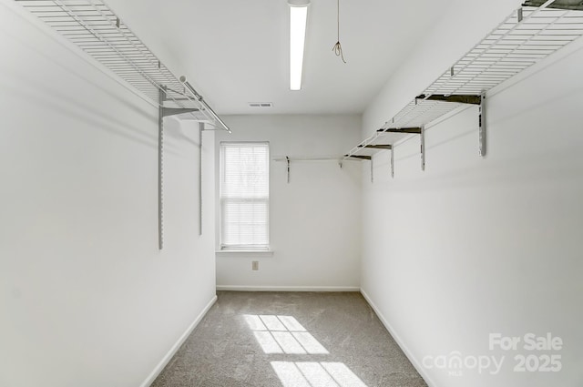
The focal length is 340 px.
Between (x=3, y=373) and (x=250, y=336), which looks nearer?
(x=3, y=373)

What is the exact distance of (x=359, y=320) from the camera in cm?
378

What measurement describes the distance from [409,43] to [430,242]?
1.56 meters

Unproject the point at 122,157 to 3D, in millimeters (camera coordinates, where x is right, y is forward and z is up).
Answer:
(-1046, 2086, 220)

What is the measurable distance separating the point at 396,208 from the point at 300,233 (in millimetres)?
1973

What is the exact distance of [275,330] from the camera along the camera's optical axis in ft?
11.4

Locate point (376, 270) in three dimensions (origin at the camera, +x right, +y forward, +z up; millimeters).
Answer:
(1025, 4059, -932)

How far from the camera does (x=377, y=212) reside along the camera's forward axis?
4039 mm

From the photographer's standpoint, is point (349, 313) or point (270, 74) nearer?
point (270, 74)

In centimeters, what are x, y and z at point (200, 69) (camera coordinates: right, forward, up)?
(-86, 322, 118)

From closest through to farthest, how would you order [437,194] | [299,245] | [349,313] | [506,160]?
[506,160], [437,194], [349,313], [299,245]

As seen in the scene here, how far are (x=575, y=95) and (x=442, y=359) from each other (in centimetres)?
180

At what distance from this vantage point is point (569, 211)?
125cm

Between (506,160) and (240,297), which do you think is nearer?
(506,160)

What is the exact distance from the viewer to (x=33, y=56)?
137 centimetres

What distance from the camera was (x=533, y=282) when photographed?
145cm

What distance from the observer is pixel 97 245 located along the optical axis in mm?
1803

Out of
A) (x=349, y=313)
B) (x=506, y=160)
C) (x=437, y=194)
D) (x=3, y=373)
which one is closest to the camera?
(x=3, y=373)

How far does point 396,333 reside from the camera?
3.22 meters

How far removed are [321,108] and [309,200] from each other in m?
1.33

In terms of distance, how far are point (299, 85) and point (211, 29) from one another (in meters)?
0.89

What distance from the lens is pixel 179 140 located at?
3.13m

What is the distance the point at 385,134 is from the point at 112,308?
231 centimetres
